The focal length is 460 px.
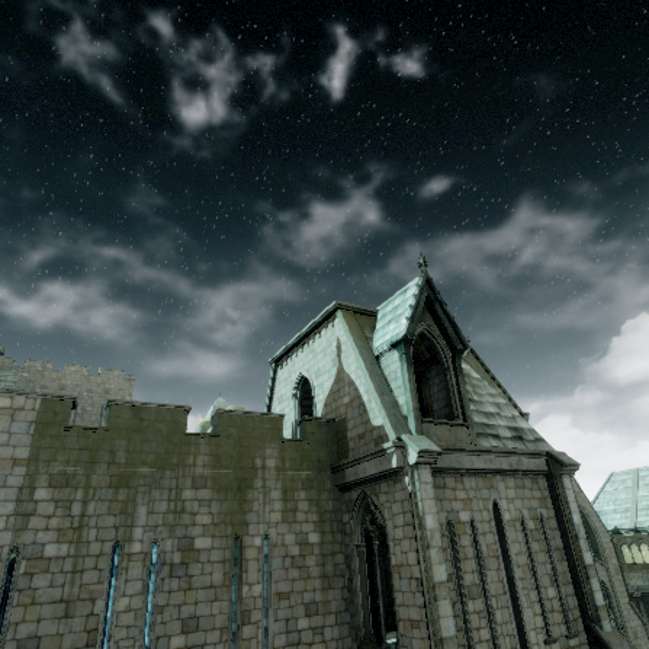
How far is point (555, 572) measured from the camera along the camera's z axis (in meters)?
14.8

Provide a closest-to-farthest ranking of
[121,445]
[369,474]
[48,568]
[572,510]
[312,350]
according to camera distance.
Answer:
[48,568]
[121,445]
[369,474]
[572,510]
[312,350]

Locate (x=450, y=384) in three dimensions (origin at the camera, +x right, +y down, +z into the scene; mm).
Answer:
(4502, 2164, 16208)

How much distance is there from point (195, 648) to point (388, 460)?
7047 millimetres

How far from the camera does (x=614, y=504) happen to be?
159ft

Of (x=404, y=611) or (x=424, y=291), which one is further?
(x=424, y=291)

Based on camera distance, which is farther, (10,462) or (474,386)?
(474,386)

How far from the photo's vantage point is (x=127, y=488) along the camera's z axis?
42.5ft

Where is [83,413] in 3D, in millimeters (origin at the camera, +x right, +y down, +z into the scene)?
(-23253, 8778, 45878)

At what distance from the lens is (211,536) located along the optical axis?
13.5 metres

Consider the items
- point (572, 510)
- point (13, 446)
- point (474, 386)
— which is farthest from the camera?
point (474, 386)

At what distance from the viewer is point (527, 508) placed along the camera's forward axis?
607 inches

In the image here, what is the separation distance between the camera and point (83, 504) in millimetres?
12325

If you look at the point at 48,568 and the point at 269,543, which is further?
the point at 269,543

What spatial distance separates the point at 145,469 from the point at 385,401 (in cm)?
741

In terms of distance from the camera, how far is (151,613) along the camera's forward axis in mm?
12040

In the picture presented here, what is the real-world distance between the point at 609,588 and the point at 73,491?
43.2m

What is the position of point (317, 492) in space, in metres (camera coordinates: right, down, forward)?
(-0.20, 5.76, 15.63)

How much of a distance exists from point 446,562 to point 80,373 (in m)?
44.1

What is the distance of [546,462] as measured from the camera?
54.4 feet

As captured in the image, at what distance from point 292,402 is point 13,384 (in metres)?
34.3

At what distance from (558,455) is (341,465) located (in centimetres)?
795

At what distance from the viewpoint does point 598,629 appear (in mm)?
14099
